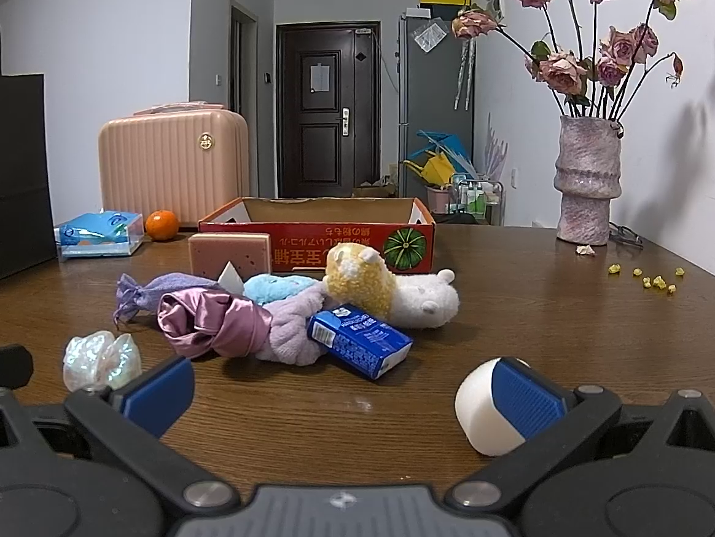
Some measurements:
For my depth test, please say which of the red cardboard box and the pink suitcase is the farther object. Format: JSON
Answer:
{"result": "pink suitcase"}
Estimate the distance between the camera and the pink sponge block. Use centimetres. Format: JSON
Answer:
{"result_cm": 52.9}
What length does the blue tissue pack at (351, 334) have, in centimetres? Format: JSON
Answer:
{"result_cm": 7.9}
